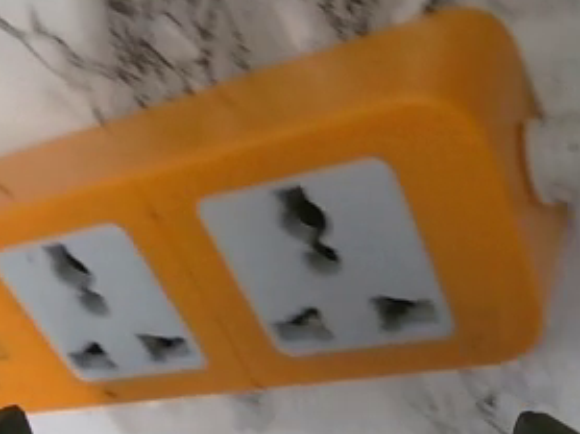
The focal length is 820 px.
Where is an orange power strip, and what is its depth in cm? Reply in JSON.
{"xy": [326, 215], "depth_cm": 12.6}
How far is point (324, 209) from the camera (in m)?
0.12
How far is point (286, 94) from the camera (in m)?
0.13
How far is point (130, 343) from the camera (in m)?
0.16
